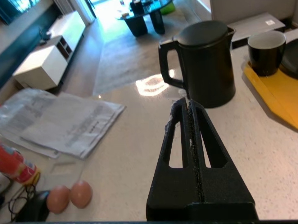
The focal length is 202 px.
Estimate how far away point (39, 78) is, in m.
2.56
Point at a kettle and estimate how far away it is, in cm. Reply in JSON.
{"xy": [205, 62], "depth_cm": 46.2}
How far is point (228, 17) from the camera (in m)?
2.00
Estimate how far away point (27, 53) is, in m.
2.98
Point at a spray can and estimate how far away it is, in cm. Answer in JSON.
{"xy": [0, 155], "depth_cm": 48.6}
